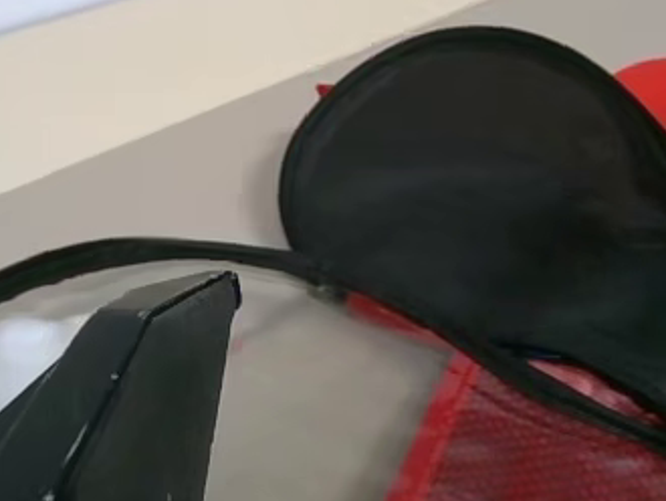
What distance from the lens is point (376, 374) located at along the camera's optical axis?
314 millimetres

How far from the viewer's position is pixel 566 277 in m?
0.343

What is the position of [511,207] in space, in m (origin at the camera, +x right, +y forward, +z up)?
(0.087, 0.380, 0.021)

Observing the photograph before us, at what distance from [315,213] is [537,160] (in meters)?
0.117

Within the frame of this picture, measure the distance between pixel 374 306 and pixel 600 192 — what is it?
0.137 m

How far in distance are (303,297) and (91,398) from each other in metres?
0.281

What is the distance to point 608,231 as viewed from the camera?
36.4 cm

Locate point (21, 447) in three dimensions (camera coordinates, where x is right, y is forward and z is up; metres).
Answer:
(-0.024, 0.066, -0.015)

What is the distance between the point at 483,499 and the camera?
10.15 inches

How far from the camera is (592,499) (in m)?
0.256

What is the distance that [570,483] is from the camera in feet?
0.855

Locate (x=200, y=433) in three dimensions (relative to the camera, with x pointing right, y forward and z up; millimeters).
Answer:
(-14, 92, -20)

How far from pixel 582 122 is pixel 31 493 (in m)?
0.382

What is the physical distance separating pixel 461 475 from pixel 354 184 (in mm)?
172

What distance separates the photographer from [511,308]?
33.0 centimetres

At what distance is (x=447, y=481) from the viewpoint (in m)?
0.262

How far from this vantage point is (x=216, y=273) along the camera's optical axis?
0.103 m

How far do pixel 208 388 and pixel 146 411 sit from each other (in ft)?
0.071
